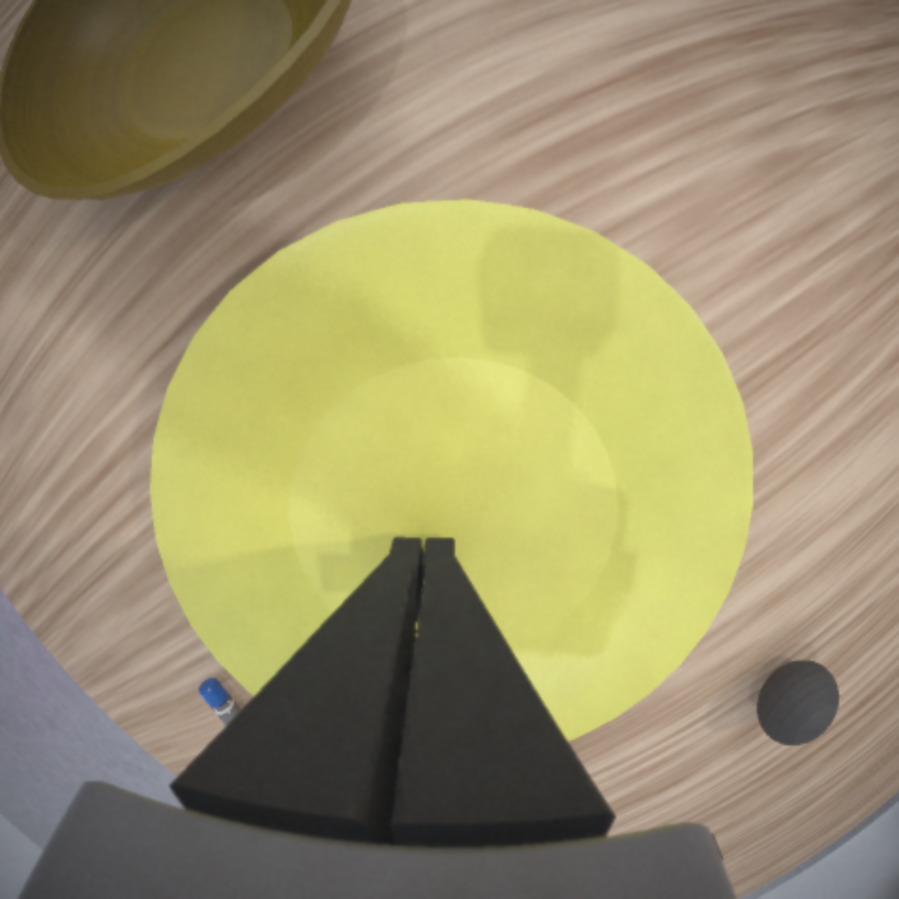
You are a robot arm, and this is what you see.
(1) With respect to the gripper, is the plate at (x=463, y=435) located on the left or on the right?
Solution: right
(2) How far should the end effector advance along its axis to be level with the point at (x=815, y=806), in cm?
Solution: 0.6 cm
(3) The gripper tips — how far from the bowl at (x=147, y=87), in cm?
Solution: 17.8 cm
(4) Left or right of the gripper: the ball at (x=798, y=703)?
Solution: right
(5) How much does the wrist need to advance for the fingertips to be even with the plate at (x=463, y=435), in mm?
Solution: 5 mm
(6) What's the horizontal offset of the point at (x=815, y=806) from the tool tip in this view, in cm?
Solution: 29.6 cm right
